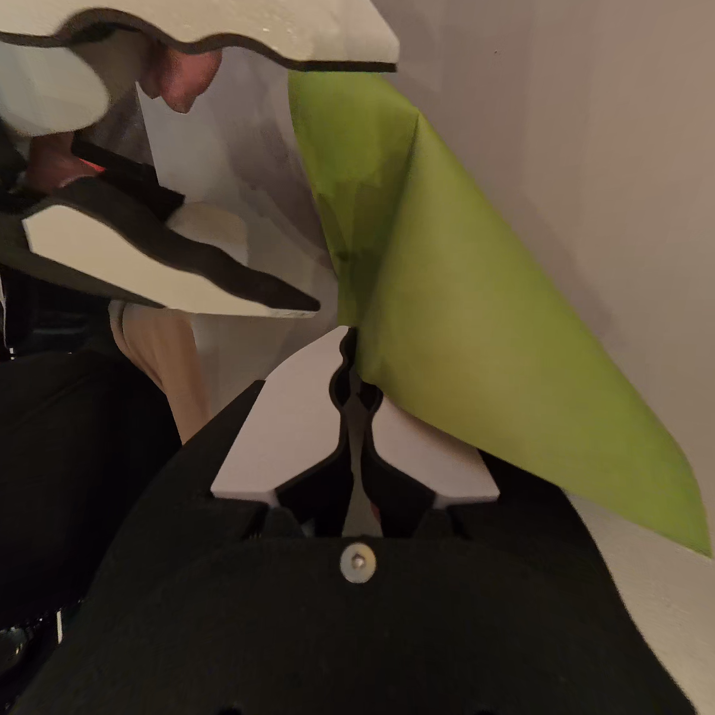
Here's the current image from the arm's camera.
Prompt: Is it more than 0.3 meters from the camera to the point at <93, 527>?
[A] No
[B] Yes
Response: A

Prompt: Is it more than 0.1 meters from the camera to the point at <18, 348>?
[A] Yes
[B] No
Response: A

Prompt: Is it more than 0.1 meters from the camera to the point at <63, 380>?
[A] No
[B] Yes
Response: B

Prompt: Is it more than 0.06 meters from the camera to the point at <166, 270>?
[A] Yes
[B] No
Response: A

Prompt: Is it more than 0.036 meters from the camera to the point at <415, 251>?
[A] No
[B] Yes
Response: B

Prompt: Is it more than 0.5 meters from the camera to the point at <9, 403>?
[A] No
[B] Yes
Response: A

